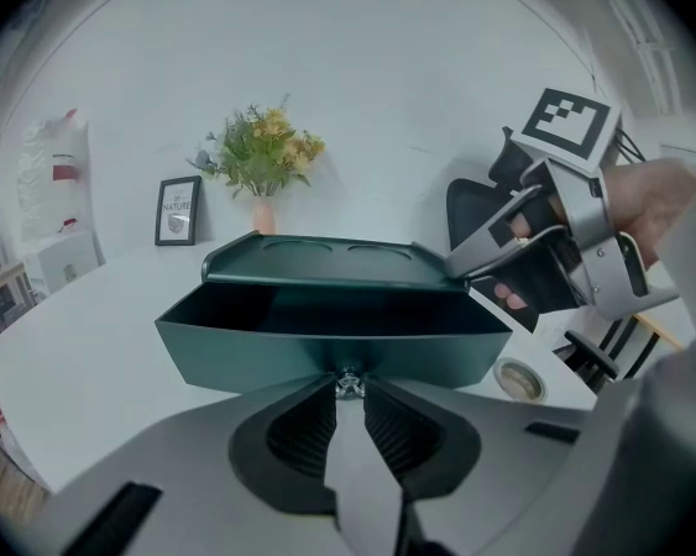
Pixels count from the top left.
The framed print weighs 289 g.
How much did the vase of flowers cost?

The photo can't tell us what the flowers cost.

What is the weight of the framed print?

289 g

How far does the spot at pixel (367, 234) sit from the point at (348, 384)?

~498 mm

Which is closer to where the photo was taken from, the point at (348, 384) or the spot at pixel (408, 418)?

the spot at pixel (408, 418)

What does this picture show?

A hand-held gripper holds the lid of a dark green box open on a white table, with flowers and a framed print behind it.

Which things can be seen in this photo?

Green box, flowers, framed print, table, chair, grippers, a hand

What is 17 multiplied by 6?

102

